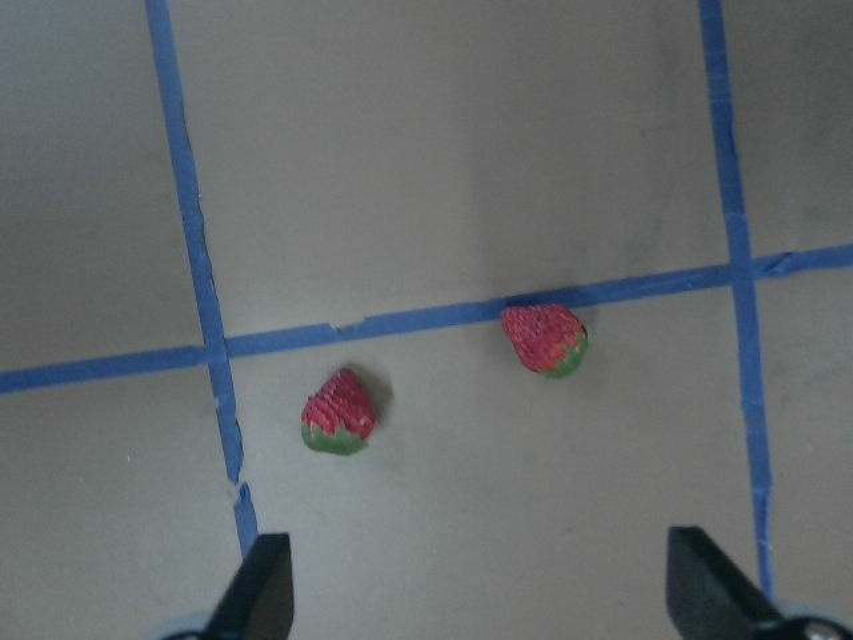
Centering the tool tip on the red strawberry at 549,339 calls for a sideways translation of 4cm right.
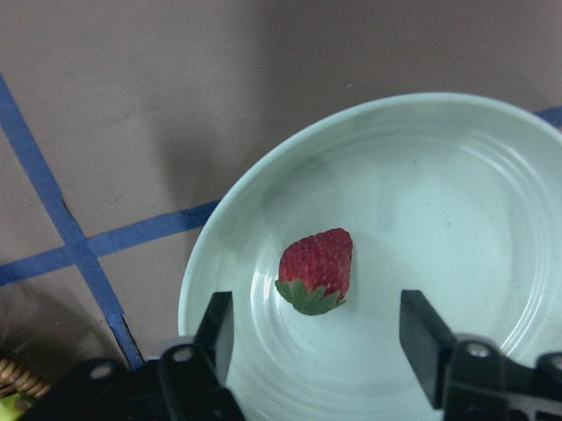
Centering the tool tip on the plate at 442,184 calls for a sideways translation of 6cm right.
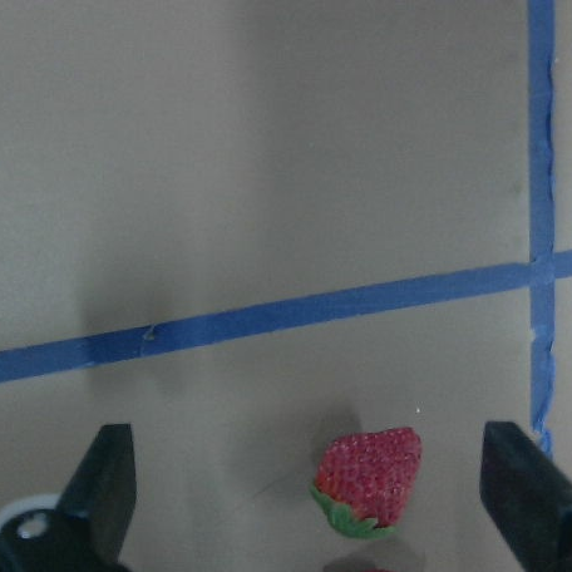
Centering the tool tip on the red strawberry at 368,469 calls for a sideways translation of 2cm right.
